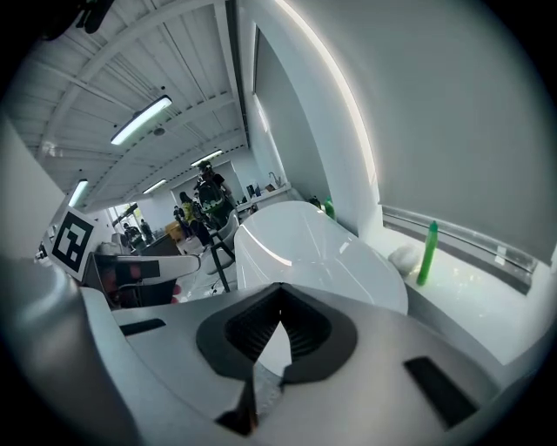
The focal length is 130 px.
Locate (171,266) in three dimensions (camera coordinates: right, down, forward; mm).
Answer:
(-126, 54, 123)

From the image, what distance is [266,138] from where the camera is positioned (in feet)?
6.90

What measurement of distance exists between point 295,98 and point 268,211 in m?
1.09

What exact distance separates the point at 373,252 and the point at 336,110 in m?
0.64

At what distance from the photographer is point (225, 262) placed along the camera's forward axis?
1009 mm

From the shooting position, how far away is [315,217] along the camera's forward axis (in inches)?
38.66

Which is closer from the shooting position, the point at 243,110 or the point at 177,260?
the point at 177,260

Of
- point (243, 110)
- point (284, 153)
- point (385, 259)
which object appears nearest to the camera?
point (385, 259)

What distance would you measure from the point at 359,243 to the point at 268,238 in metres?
0.81

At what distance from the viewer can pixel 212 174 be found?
1.57 m

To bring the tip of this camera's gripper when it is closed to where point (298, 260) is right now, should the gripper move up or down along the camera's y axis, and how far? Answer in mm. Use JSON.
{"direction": "down", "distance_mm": 309}

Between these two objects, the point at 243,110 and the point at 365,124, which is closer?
the point at 365,124

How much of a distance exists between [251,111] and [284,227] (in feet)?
8.69

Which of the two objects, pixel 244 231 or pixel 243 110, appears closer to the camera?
pixel 244 231

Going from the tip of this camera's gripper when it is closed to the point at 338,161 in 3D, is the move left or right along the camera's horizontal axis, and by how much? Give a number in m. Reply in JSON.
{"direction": "right", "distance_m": 0.294}

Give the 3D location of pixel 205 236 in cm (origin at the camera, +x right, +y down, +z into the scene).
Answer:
(-188.0, 41.9, 306.2)

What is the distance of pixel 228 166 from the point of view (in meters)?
4.70

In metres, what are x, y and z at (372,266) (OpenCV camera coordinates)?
(0.386, 0.195, 0.462)

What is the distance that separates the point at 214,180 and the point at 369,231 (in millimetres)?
1738

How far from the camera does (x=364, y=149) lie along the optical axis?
0.53 metres

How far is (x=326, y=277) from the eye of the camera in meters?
0.89

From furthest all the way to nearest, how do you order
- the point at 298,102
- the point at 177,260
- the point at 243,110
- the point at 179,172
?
1. the point at 179,172
2. the point at 243,110
3. the point at 298,102
4. the point at 177,260

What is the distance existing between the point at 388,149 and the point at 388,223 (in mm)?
448

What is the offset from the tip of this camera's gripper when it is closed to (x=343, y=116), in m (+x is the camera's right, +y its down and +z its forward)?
(0.298, -0.529, 0.369)

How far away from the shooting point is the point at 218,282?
4.912 feet

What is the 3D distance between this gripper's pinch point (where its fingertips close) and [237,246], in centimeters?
85.0

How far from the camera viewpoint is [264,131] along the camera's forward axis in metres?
2.11
